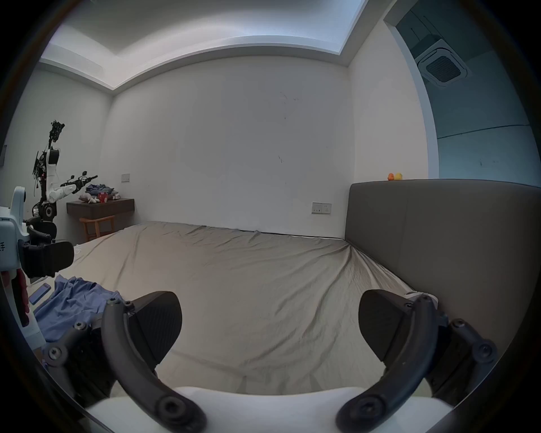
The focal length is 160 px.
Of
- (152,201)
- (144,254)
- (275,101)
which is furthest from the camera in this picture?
(152,201)

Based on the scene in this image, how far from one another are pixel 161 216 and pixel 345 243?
1.756 meters

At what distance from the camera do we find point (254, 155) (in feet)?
4.279

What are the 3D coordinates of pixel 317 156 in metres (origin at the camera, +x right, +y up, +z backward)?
(0.408, 0.529, -1.292)

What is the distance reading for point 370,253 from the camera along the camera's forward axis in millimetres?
909

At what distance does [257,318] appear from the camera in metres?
0.425

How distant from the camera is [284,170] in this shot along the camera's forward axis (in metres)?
1.321

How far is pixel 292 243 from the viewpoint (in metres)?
1.140

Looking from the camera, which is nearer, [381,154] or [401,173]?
[401,173]

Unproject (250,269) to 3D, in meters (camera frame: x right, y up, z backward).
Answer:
(-0.093, -0.251, -0.726)

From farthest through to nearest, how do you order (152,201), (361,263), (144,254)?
(152,201)
(361,263)
(144,254)

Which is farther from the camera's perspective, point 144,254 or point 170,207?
point 170,207

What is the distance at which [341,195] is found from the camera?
4.389 feet

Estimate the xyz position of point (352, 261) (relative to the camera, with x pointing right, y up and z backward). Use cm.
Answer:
(48.8, -26.7, -85.5)

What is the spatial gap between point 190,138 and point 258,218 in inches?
39.47

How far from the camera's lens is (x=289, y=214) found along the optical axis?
4.519 feet

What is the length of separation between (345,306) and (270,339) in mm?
294

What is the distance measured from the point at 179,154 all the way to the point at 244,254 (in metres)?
1.158

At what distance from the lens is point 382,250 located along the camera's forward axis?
78.1cm

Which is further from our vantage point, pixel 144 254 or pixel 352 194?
pixel 352 194

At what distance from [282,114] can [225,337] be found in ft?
5.070

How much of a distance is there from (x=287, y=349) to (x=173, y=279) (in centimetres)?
51.1

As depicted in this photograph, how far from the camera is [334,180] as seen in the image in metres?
1.320
